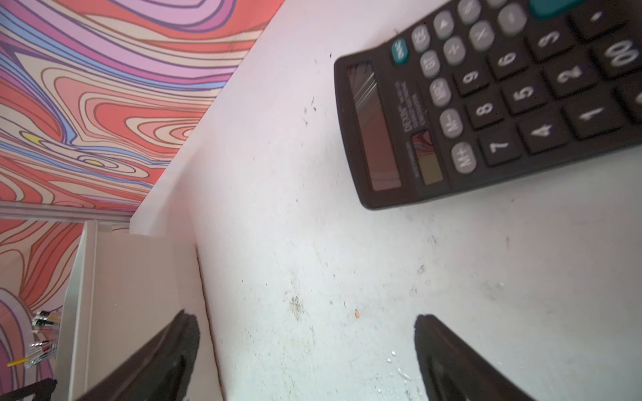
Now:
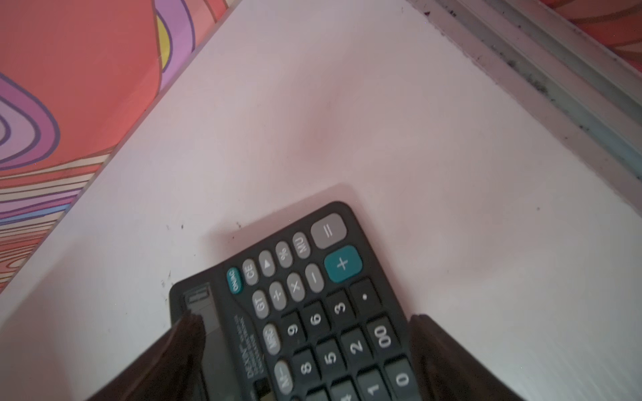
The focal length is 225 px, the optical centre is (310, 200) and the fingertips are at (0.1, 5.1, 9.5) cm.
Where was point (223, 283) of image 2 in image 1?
[386, 56]
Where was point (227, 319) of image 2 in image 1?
[386, 88]
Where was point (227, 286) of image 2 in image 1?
[391, 57]
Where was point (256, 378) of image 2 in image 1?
[415, 130]
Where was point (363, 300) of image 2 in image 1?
[591, 22]
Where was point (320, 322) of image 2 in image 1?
[514, 60]
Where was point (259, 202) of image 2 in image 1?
out of view
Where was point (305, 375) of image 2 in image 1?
[481, 115]
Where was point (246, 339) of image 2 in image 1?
[407, 99]
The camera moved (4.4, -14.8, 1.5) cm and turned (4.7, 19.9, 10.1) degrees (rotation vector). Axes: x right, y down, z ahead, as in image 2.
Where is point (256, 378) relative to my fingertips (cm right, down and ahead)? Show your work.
Same point in image 1: (415, 130)
Lens distortion: small
Without the rotation = (415, 130) rotated by (-4.7, -19.9, -10.1) degrees = (319, 146)
Parallax in y = 146 - 378 = -232 px
Pixels from centre = 146 - 200 = -54 px
Depth = (focal length * move down - pixels from centre * move ahead) / parallax = (225 * (-14.8) - (-54) * 1.5) / (-232) = (-3330 - (-81)) / (-232) = -3249 / (-232) = 14.0 cm
Right of the camera: about -3.3 cm
Down from the camera: about 10.4 cm
Offset = (right, down, depth) - fingertips = (-3.3, 10.4, 14.0) - (0.1, 5.1, 9.5) = (-3.4, 5.3, 4.5) cm
Between the fingers? no
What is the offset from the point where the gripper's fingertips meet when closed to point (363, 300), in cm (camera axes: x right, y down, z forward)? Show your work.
Same point in image 1: (591, 22)
Lens distortion: small
Without the rotation = (591, 22) rotated by (-4.7, -19.9, -10.1) degrees = (418, 62)
Parallax in y = 62 - 300 = -238 px
Pixels from centre = 62 - 200 = -138 px
Depth = (focal length * move down - pixels from centre * move ahead) / parallax = (225 * (-14.8) - (-138) * 1.5) / (-238) = (-3330 - (-207)) / (-238) = -3123 / (-238) = 13.1 cm
Right of the camera: about 3.1 cm
Down from the camera: about 5.5 cm
Offset = (right, down, depth) - fingertips = (3.1, 5.5, 13.1) - (0.1, 5.1, 9.5) = (3.0, 0.4, 3.6) cm
Between the fingers? no
